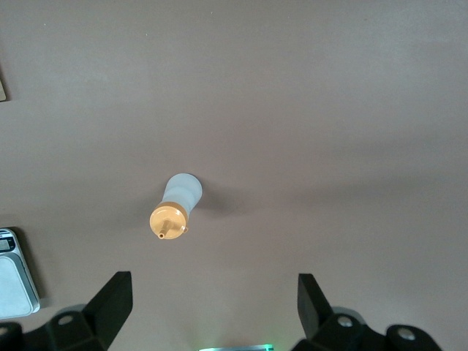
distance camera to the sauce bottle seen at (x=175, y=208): 16 inches
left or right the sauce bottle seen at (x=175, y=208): left
